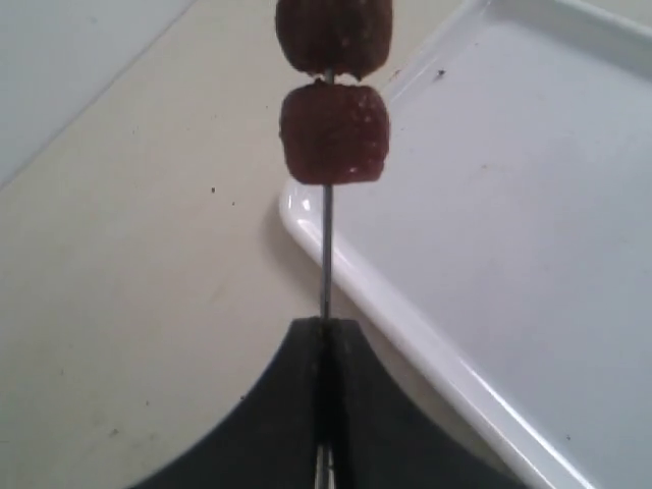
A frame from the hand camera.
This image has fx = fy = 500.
In this image, the depth of pixel <306, 141> is roughly 10.1 cm.
The scene depth at pixel <89, 39> is 37.2 cm.
A string stretched from pixel <89, 39> to pixel <197, 308> would measure 23.0 cm.
Weighing pixel <197, 308> against pixel <556, 459> for camera distance, the nearer is pixel <556, 459>.
